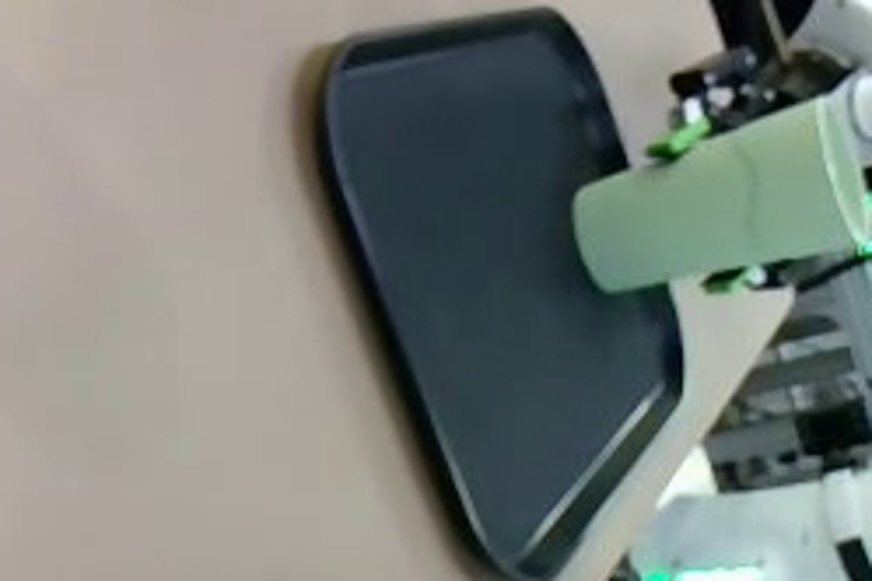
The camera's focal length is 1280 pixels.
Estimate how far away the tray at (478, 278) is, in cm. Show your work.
Real size ~ 26.3 cm
Edges: (427, 27), (591, 518)
Apparent size = sqrt((591 - 427)**2 + (518 - 27)**2) = 518 px
Distance from the camera = focal length * real size / apparent size = 1280 * 26.3 / 518 = 65.0 cm
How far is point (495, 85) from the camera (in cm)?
67.9
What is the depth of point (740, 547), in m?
1.115
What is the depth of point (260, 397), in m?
0.452
